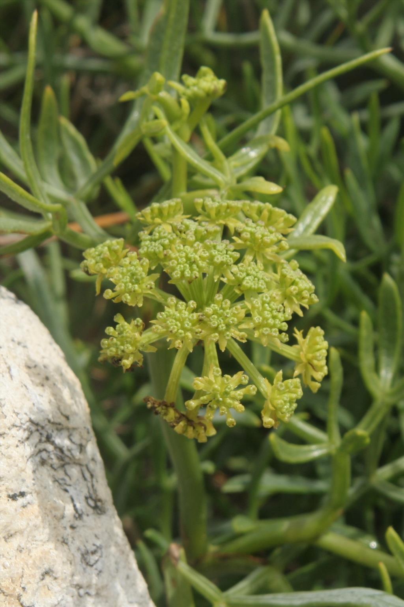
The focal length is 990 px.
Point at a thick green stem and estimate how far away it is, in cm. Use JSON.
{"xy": [183, 468], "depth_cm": 24.9}
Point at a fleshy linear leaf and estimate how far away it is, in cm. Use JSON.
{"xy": [27, 117], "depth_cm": 22.7}
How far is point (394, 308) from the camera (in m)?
0.262
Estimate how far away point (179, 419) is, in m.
0.208
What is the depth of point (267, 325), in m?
0.199
